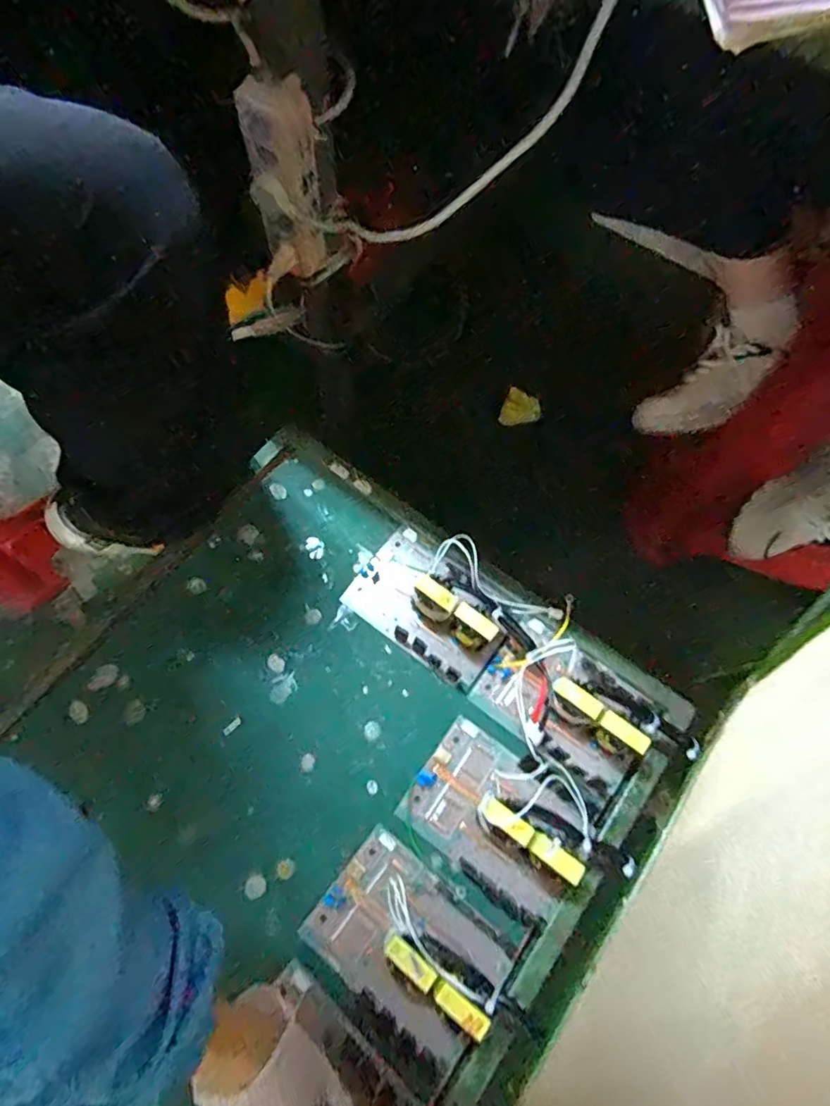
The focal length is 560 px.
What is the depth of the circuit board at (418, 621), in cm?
58.6
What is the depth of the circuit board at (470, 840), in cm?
51.0
